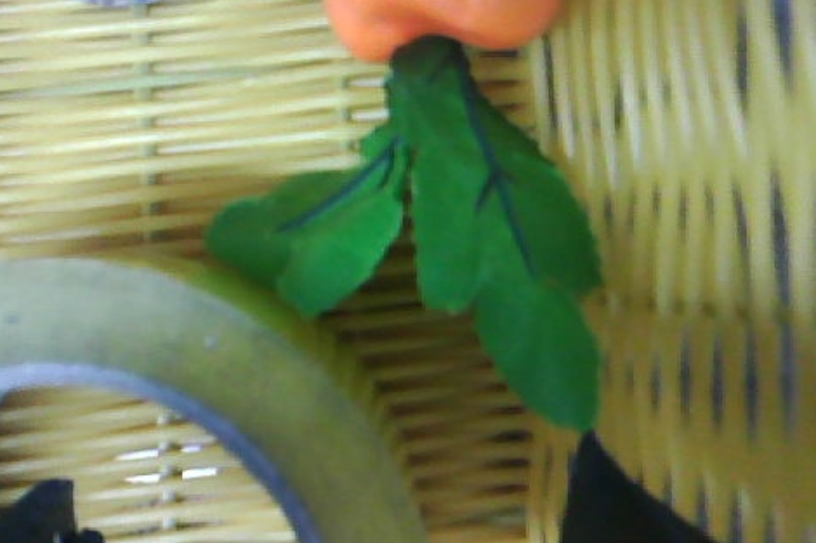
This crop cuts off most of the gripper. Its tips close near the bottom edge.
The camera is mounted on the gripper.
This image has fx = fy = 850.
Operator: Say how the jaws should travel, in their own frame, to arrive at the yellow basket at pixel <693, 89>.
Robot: 5.3 centimetres right, 5.6 centimetres up, 3.2 centimetres forward
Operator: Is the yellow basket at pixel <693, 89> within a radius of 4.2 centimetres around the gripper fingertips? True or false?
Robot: False
